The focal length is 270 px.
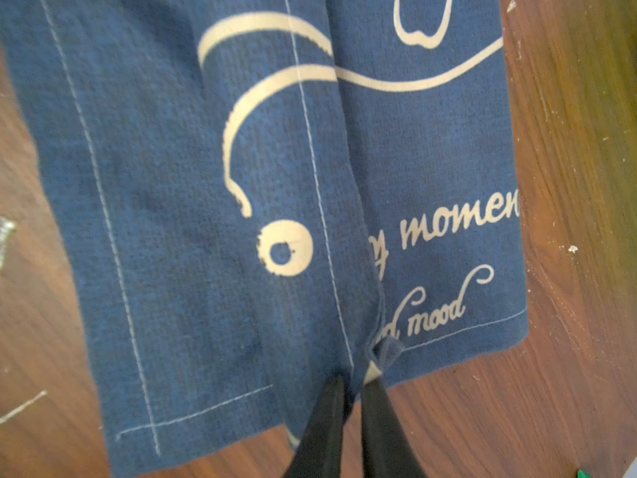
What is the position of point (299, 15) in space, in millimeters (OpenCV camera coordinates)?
(-6, -68, 87)

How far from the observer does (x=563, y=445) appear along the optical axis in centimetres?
20.3

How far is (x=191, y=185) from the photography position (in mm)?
103

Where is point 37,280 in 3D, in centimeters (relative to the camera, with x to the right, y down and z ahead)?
(-10.1, 1.4, 10.2)

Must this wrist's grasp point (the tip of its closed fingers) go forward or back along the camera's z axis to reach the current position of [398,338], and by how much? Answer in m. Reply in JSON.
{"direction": "forward", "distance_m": 0.052}

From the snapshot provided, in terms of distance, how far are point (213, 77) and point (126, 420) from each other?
12.4cm

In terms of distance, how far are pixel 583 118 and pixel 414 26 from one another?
0.17 metres

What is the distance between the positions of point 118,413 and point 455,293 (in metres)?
0.17

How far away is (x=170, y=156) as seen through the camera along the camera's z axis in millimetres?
100

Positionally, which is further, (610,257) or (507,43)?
(610,257)

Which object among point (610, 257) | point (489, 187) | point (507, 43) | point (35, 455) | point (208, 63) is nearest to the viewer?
point (208, 63)

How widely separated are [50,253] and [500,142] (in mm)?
215

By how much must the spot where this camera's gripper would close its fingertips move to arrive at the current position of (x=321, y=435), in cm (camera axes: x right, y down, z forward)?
(-0.5, -0.4, -2.7)

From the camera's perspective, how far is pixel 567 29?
18.8 cm

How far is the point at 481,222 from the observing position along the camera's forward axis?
0.495 ft

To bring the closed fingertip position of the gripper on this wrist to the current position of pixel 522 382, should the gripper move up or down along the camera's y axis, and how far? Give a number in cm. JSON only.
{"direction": "down", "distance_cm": 4.7}

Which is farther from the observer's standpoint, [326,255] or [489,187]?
[489,187]

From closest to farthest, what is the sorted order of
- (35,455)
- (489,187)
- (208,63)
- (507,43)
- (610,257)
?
(208,63) < (35,455) < (489,187) < (507,43) < (610,257)

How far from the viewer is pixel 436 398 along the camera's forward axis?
0.16 meters

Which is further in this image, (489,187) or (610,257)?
(610,257)

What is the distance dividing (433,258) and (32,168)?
173 millimetres

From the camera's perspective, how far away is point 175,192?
4.00 inches

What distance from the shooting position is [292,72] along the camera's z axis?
8.6cm

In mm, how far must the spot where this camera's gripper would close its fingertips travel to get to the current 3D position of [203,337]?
56

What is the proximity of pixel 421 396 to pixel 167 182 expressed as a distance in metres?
0.17

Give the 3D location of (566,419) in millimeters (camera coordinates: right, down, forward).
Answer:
(199, 135, 204)

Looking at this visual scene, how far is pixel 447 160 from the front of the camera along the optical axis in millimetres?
141
